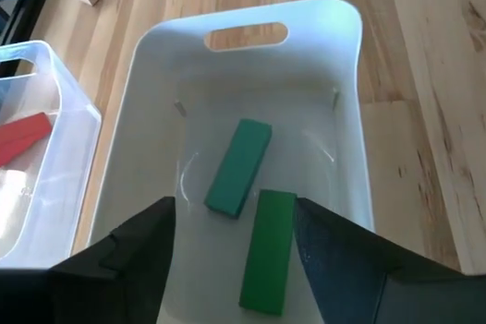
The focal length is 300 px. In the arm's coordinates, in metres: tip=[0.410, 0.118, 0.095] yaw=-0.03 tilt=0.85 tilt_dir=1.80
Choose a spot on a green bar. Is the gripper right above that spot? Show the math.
Green bar: pixel (261, 299)
Spot straight below the gripper: (269, 253)
Gap right in the picture ≈ -0.006 m
Gap up in the picture ≈ -0.026 m
Picture right, in the arm's axes = (cos(yaw), sin(yaw)) = (cos(-0.03), sin(-0.03)) = (1.000, -0.030)
Picture up, in the arm's axes = (-sin(yaw), cos(yaw)) = (0.030, 1.000)
Move = gap right × picture right + gap up × picture up = -0.006 × (1.000, -0.030) + (-0.026) × (0.030, 1.000) = (-0.007, -0.026) m
Goal = tip + move = (0.410, 0.118) + (-0.007, -0.026) = (0.403, 0.092) m
Distance to move = √((-0.007)² + (-0.026)²) = 0.027 m
Lined up (within 0.02 m)? 0.027 ≥ 0.02, so no
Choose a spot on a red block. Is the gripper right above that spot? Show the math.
Red block: pixel (7, 139)
Spot straight below the gripper: (269, 253)
Gap right in the picture ≈ -0.241 m
Gap up in the picture ≈ 0.115 m
Picture right, in the arm's axes = (cos(yaw), sin(yaw)) = (cos(-0.03), sin(-0.03)) = (1.000, -0.030)
Picture up, in the arm's axes = (-sin(yaw), cos(yaw)) = (0.030, 1.000)
Move = gap right × picture right + gap up × picture up = -0.241 × (1.000, -0.030) + 0.115 × (0.030, 1.000) = (-0.238, 0.122) m
Goal = tip + move = (0.410, 0.118) + (-0.238, 0.122) = (0.172, 0.240) m
Distance to move = √((-0.238)² + 0.122²) = 0.267 m
Lined up (within 0.02 m)? 0.267 ≥ 0.02, so no
